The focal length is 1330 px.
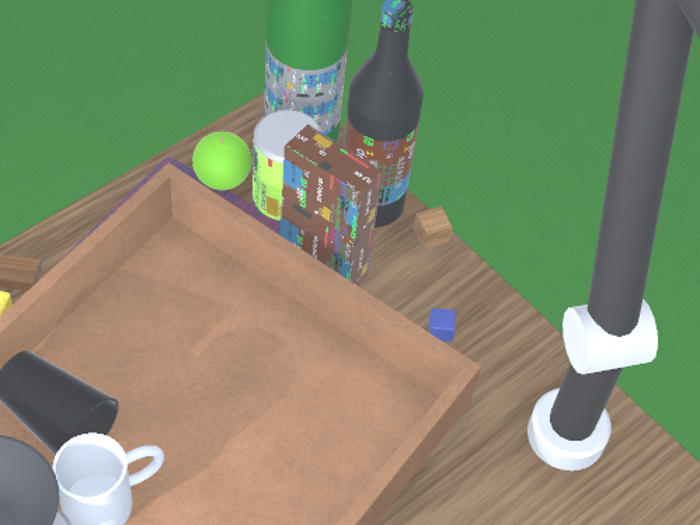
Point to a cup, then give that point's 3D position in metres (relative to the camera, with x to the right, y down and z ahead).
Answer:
[52,400], at (-0.278, 0.129, 1.251)

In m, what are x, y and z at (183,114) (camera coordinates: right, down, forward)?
(-0.318, -0.281, 2.531)

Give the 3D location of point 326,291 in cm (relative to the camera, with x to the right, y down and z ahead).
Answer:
(-2.4, 2.9, 136.7)

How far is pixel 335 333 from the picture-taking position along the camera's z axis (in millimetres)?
1399

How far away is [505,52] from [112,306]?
1.48 meters

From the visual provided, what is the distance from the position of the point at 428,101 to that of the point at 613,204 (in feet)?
5.04

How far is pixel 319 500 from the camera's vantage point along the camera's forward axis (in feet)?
4.24

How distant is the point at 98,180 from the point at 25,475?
1.27 m

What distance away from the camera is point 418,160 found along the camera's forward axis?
2.51 metres

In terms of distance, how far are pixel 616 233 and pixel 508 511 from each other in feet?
1.13

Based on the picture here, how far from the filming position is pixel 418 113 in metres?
1.36

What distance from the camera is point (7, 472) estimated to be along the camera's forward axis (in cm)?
122.4

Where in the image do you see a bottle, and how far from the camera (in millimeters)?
(309, 30), 1354 millimeters

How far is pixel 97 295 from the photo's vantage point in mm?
1405

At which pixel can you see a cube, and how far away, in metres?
[442,323], 1.390 metres

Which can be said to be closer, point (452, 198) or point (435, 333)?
point (435, 333)

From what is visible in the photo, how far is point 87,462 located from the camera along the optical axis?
1263 mm

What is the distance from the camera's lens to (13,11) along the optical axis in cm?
265.1
